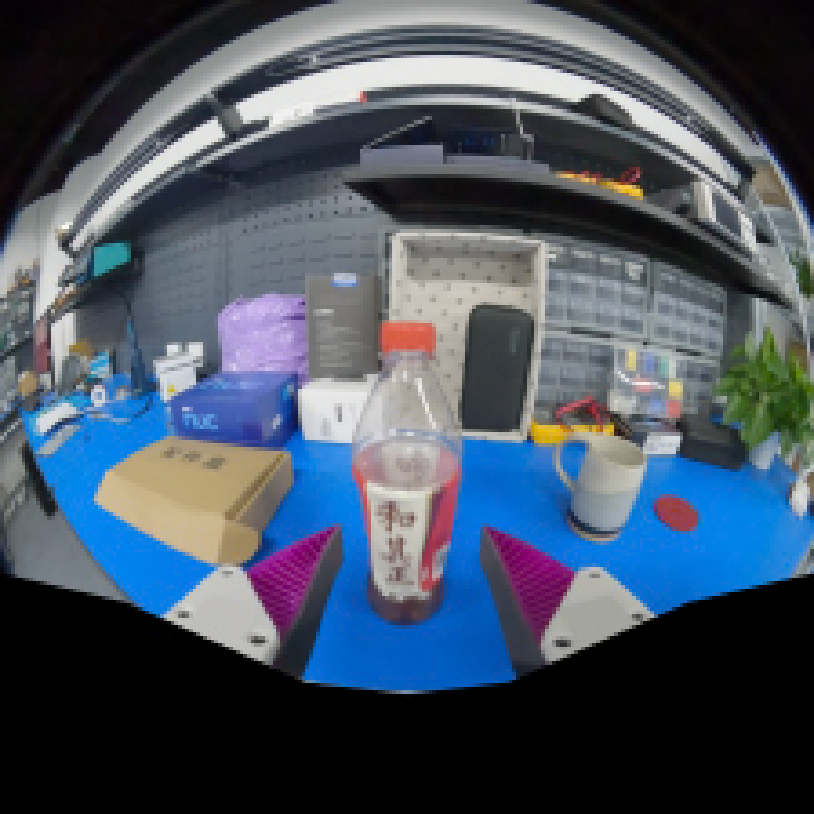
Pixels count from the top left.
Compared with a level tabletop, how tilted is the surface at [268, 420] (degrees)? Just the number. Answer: 89
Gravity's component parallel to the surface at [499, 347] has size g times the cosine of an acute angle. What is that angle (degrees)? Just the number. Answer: 3
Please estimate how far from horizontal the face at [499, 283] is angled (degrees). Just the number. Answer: 88
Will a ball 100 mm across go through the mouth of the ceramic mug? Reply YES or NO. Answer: NO
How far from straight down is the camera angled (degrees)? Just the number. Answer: 70
